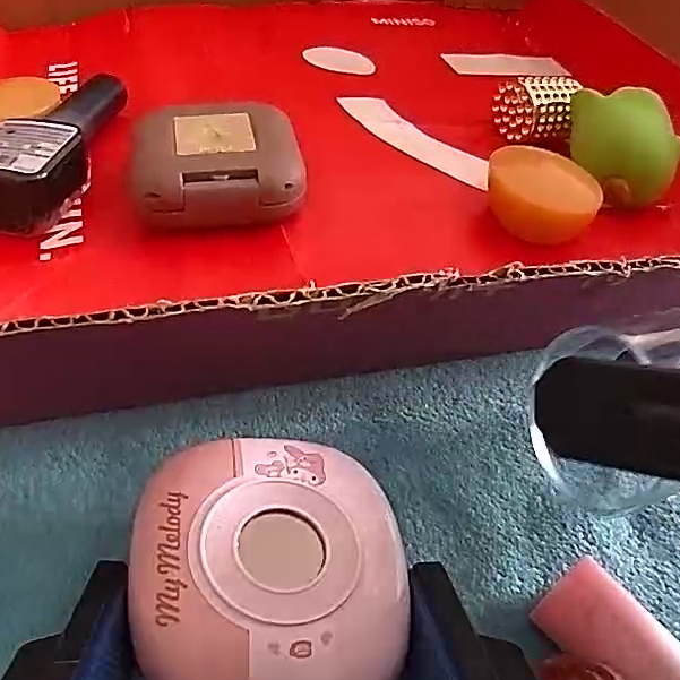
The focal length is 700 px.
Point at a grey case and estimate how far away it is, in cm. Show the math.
Position in the image: (216, 166)
Endpoints: (126, 171), (304, 161)
Size in pixels = √((304 - 126)² + (171 - 161)²) = 178 px
Actual size ≈ 4.9 cm
Distance = focal length · actual size / size in pixels = 700 · 4.9 / 178 = 19.3 cm
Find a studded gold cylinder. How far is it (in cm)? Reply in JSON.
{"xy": [532, 108], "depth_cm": 22.3}
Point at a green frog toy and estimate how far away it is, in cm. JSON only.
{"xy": [623, 132], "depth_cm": 20.1}
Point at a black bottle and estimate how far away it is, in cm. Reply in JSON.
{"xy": [35, 157], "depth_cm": 18.1}
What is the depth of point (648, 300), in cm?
15.2
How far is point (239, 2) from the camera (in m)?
0.32
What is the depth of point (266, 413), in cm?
15.6
